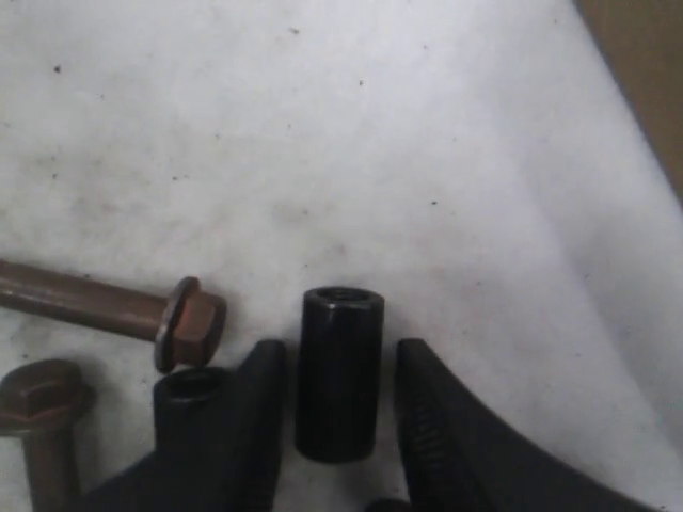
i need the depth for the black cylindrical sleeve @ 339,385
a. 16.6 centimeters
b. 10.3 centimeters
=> b
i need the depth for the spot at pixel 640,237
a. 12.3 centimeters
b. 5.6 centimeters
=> a
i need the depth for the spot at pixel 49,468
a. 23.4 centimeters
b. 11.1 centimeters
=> b
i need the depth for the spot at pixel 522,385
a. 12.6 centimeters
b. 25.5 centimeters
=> a
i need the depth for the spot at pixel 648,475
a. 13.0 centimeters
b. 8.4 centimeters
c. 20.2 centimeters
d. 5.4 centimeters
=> a
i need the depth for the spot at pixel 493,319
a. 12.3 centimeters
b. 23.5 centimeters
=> a
